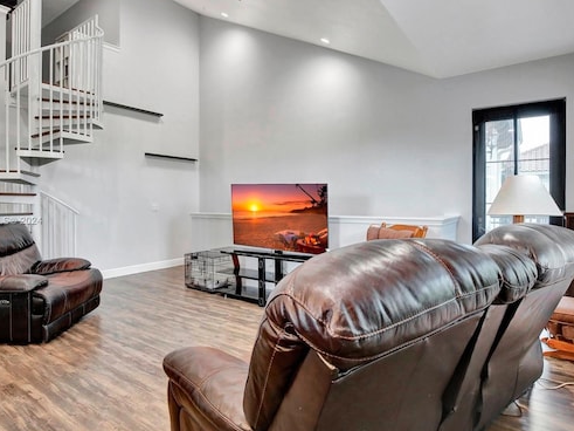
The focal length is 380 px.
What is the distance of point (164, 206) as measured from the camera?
6805 mm

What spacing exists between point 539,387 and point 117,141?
6.14 metres

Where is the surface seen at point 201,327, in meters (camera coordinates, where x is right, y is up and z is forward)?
(-0.85, -1.10, 3.65)

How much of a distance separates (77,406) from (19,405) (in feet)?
1.18

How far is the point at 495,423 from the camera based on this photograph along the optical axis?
2.12 m

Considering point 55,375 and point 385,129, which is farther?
point 385,129

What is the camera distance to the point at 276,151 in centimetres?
655

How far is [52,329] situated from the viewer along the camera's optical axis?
319 cm

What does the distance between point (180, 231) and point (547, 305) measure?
6.22 metres

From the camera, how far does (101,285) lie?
394 cm

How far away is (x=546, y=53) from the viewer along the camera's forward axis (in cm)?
427

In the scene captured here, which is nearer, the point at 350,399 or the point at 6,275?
the point at 350,399

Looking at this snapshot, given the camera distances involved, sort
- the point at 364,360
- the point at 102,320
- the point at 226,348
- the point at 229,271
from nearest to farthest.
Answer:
the point at 364,360
the point at 226,348
the point at 102,320
the point at 229,271

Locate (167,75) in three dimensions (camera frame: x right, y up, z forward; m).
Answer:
(-2.20, 2.56, 6.83)

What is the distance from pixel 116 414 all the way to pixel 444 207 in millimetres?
4408

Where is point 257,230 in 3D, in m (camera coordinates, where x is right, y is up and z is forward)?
(-0.38, -0.19, 4.83)

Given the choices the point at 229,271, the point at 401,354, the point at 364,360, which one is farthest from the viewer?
the point at 229,271

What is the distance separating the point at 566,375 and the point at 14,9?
7.04 meters

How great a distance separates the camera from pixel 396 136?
5.39 m

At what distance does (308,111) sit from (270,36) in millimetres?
1540

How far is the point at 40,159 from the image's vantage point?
4431mm

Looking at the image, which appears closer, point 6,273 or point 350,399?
point 350,399

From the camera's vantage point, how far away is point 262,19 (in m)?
5.57
